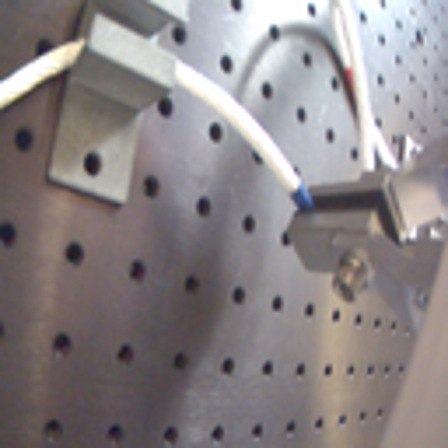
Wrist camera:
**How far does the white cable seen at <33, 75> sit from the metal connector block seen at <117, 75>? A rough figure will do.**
Approx. 3 centimeters.

